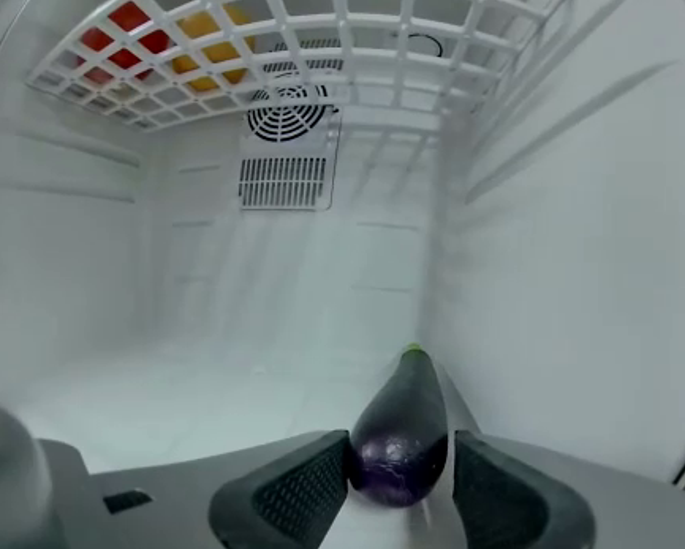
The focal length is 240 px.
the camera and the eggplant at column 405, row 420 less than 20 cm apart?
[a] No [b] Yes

[b] Yes

